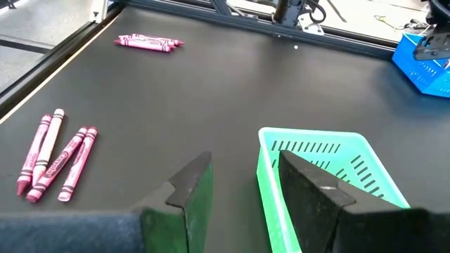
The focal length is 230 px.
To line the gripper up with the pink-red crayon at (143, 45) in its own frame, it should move 5.7 inches left and 1.9 inches up.
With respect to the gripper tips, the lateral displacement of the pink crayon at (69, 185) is 5.7 inches left.
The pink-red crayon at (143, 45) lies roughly 13.3 inches from the fingertips.
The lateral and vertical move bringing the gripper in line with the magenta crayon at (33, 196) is 6.5 inches left and 2.4 inches down.
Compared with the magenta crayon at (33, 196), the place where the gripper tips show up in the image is higher.
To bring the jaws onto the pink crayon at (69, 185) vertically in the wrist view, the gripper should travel 2.4 inches down.
